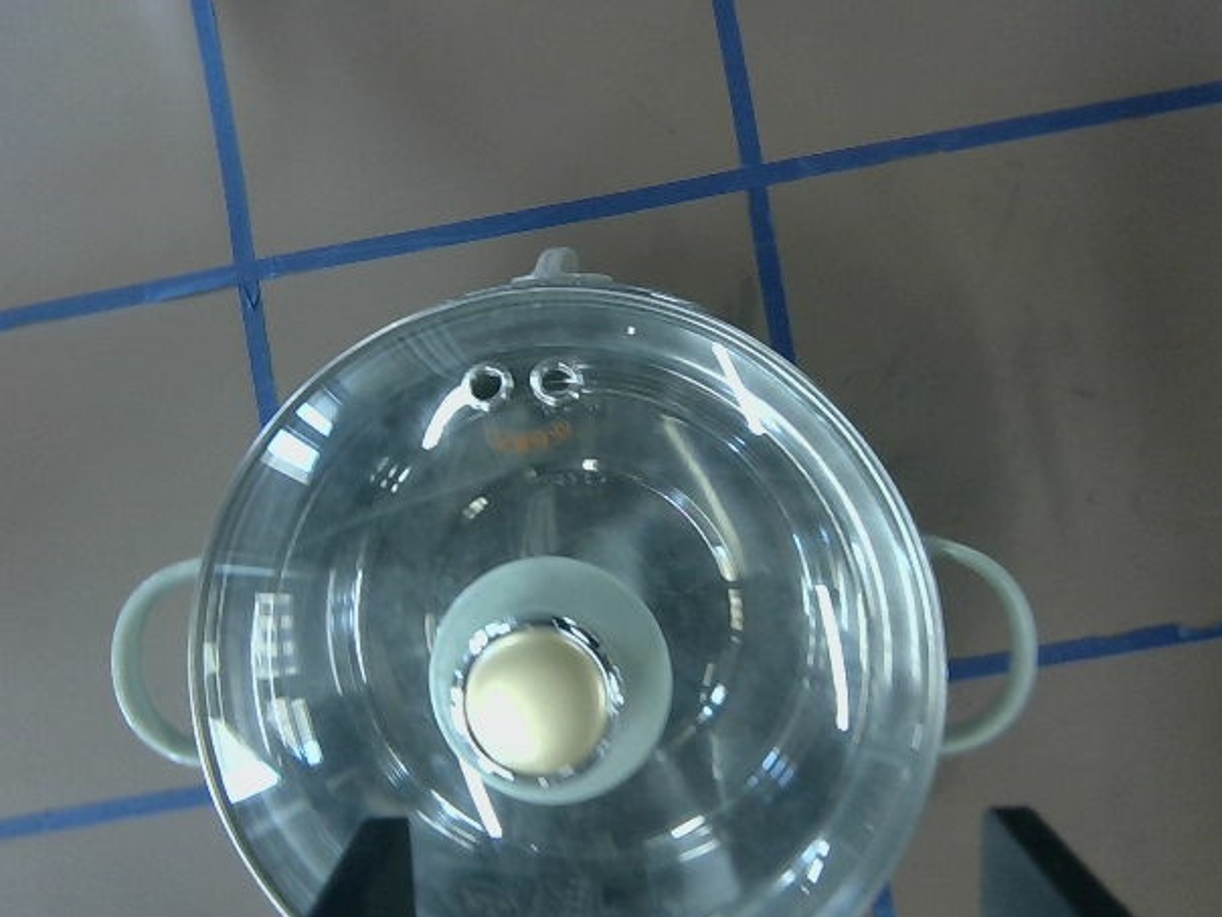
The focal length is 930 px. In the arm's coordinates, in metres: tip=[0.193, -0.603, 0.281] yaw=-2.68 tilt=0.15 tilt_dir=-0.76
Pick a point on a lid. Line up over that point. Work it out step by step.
Lid: at (567, 592)
Spot straight below the gripper: (680, 641)
Error right in the picture ~ -0.032 m
Error up in the picture ~ 0.035 m
Picture right, in the arm's axes = (cos(yaw), sin(yaw)) = (cos(-2.68), sin(-2.68)) = (-0.895, -0.445)
Picture up, in the arm's axes = (-sin(yaw), cos(yaw)) = (0.445, -0.895)
Move = error right * picture right + error up * picture up = -0.032 * (-0.895, -0.445) + 0.035 * (0.445, -0.895) = (0.044, -0.017) m
Goal = tip + move = (0.193, -0.603) + (0.044, -0.017) = (0.237, -0.620) m
Length of the move = sqrt(0.044**2 + (-0.017)**2) = 0.047 m
Lined up before the move (within 0.02 m)? 0.047 >= 0.02, so no
